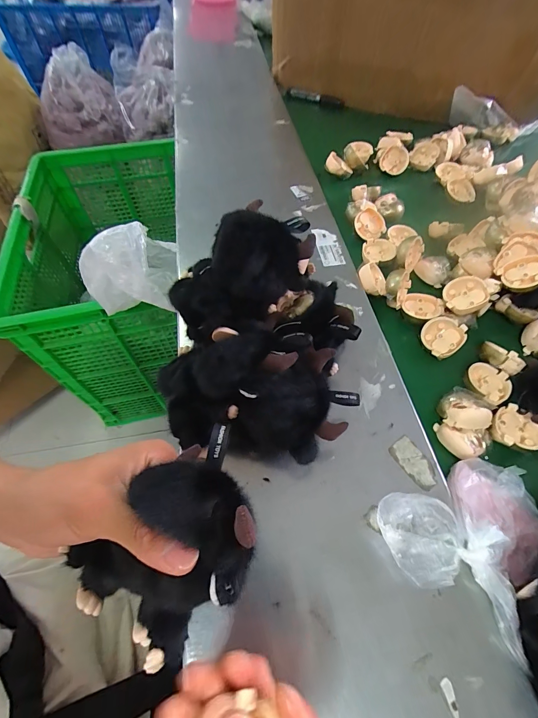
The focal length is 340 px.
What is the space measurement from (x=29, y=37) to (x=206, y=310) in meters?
2.258

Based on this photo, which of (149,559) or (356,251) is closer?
(149,559)

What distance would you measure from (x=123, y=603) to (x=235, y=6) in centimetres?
167.9

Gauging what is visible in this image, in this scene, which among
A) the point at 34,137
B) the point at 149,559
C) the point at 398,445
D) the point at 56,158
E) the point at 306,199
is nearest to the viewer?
the point at 149,559

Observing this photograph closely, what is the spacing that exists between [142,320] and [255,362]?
56.8cm

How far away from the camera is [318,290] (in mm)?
337

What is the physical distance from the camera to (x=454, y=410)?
0.342 m

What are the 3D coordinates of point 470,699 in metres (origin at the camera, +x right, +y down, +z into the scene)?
(0.138, 0.232, 0.226)

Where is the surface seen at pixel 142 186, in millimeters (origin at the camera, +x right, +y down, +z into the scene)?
(-400, -544, 1066)

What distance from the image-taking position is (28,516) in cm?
18.4

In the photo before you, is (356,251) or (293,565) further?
(356,251)

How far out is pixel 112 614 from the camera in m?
0.354

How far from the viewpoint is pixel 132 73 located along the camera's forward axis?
1.220m

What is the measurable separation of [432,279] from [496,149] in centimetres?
44.2

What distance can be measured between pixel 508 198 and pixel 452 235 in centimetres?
12.4

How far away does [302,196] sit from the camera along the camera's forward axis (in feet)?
1.800

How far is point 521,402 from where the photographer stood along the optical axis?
353 mm

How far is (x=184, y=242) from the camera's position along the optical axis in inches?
20.28

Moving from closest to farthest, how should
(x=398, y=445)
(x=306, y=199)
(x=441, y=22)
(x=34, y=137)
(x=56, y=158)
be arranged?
(x=398, y=445) < (x=306, y=199) < (x=441, y=22) < (x=56, y=158) < (x=34, y=137)

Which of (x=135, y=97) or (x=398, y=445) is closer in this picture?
(x=398, y=445)

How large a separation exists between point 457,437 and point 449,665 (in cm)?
18.0

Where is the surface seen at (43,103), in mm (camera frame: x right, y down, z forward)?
(-778, -881, 1170)

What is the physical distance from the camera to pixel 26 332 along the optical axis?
2.170 feet
